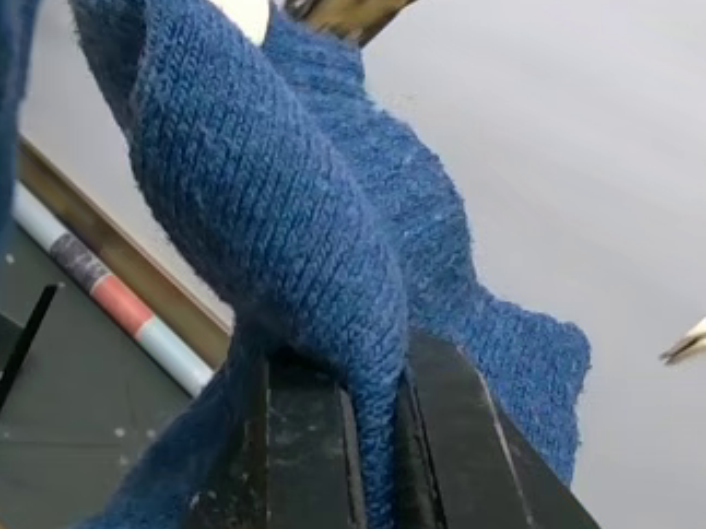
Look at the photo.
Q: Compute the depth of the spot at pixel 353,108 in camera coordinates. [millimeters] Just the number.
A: 124
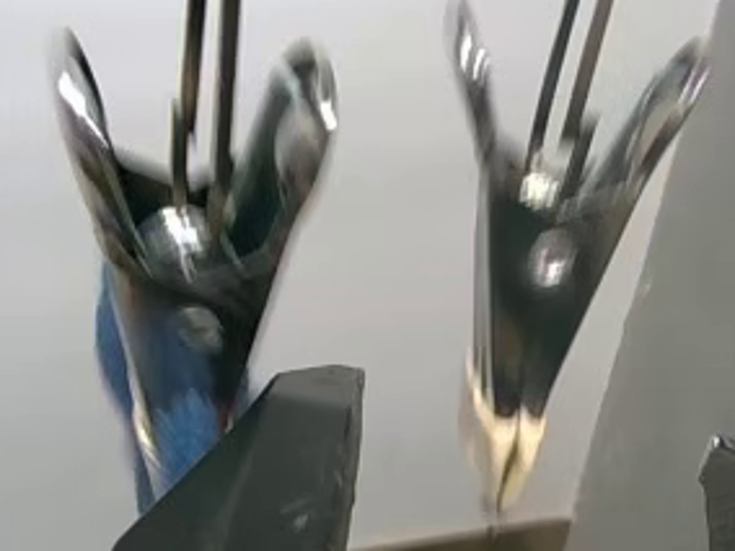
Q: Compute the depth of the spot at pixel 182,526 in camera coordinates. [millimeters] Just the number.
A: 74
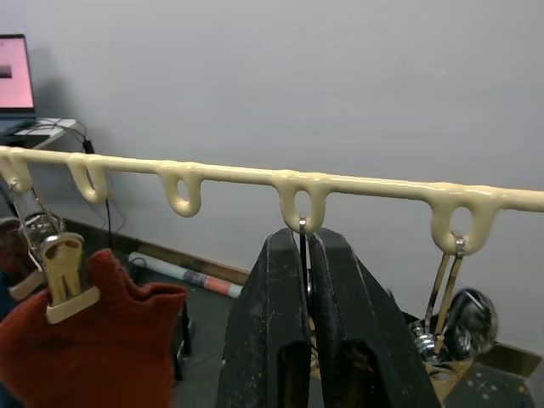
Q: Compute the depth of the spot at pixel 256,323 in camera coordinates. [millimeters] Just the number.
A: 64
